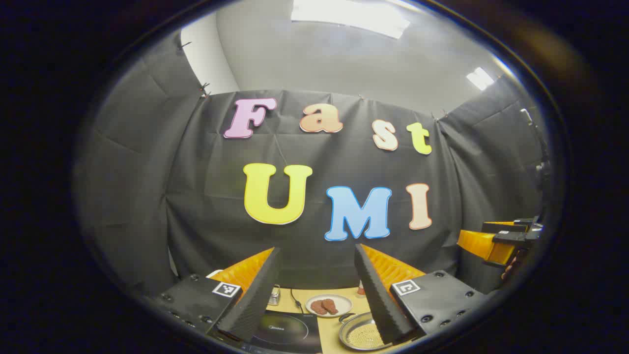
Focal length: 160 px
Which would the camera see as farther away: pixel [438, 158] or pixel [203, 267]?
[1] pixel [203, 267] [2] pixel [438, 158]
[2] pixel [438, 158]
Which is the far one, pixel [423, 136] or pixel [255, 231]?
[1] pixel [423, 136] [2] pixel [255, 231]
[1] pixel [423, 136]
How far away does pixel [408, 110] sit from the point where this was shot?
[1] 26 centimetres [2] 228 centimetres [3] 53 centimetres [4] 110 centimetres
[4] 110 centimetres
